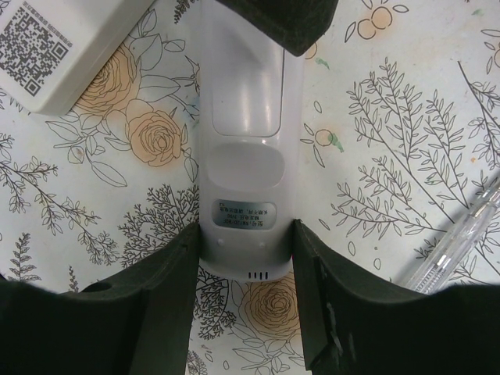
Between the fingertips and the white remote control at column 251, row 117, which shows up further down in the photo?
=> The fingertips.
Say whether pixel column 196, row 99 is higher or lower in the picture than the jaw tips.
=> Higher.
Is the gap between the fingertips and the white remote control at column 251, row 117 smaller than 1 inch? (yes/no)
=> No.
